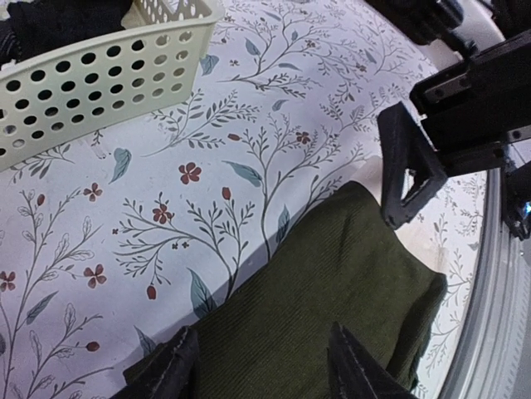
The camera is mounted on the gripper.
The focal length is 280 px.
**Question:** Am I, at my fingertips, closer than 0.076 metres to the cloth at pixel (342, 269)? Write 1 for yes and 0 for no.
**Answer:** 0

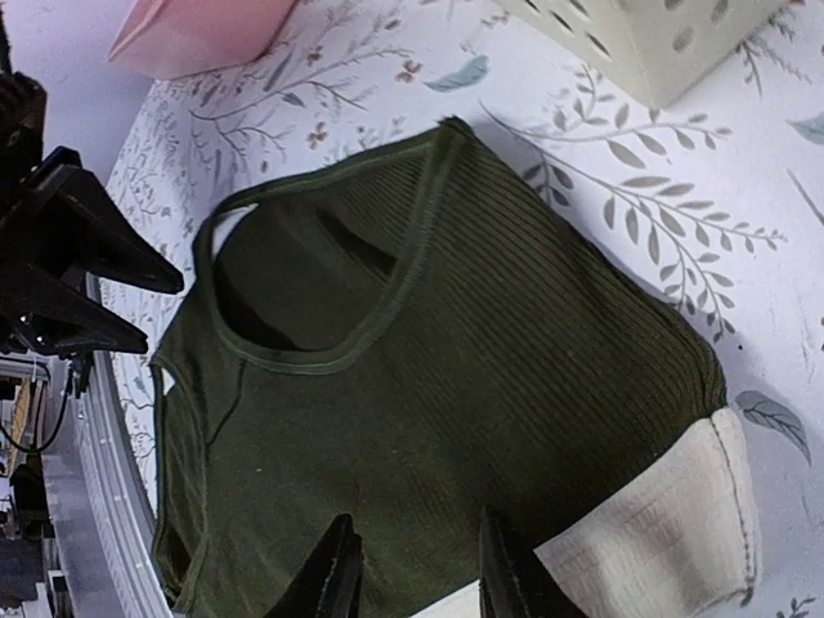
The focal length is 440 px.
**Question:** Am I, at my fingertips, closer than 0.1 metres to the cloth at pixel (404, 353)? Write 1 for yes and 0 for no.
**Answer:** 1

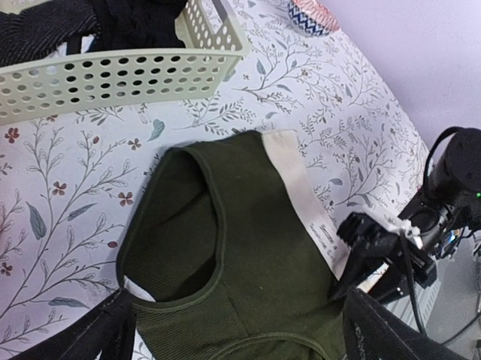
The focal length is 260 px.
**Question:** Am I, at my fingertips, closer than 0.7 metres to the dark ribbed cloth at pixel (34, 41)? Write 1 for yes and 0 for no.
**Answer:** 1

